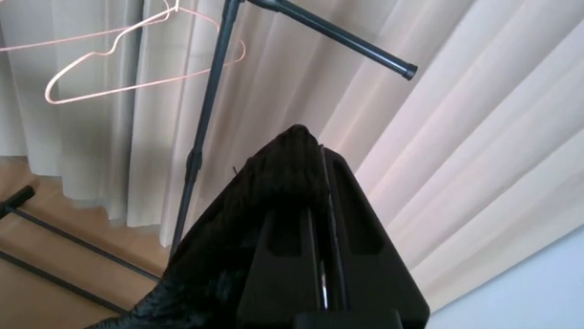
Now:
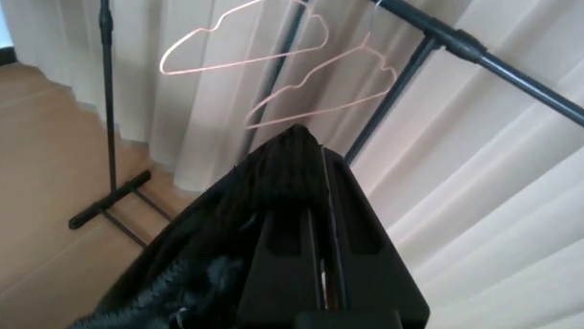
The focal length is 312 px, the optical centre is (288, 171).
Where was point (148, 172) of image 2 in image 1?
[31, 188]
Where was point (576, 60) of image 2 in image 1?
[387, 12]
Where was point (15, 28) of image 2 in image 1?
out of view
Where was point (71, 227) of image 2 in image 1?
out of view
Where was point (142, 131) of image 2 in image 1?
[15, 144]
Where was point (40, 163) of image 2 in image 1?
out of view
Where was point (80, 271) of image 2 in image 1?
out of view
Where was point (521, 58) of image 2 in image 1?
[349, 16]
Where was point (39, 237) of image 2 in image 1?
out of view
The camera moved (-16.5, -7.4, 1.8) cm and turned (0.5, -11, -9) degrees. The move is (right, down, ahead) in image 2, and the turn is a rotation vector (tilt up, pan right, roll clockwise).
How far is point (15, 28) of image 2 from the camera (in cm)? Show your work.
Match in image 1: out of view, so can't triangulate
Estimated depth ≈ 149.8 cm
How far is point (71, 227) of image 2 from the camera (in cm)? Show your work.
Match in image 1: out of view, so can't triangulate
Estimated depth ≈ 122.7 cm
